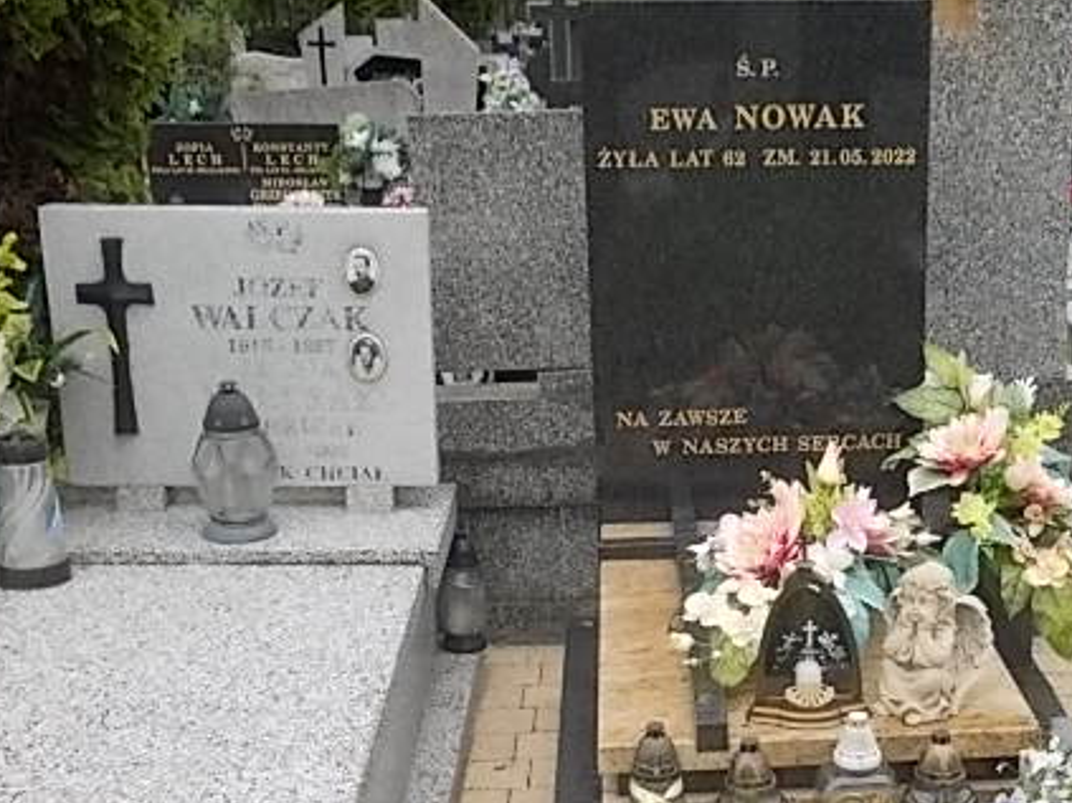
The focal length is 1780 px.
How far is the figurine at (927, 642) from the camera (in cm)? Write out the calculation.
Edges: (934, 558), (934, 723)
True size ≈ 24.8 cm
Size in the image = 723 - 558 = 165 px
Distance from the camera = focal length * true size / size in the image = 1780 * 24.8 / 165 = 267.5 cm
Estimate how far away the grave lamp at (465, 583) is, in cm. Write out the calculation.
Edges: (463, 529), (462, 654)
True size ≈ 28.3 cm
Size in the image = sqrt((463 - 462)^2 + (654 - 529)^2) = 125 px
Distance from the camera = focal length * true size / size in the image = 1780 * 28.3 / 125 = 403.0 cm
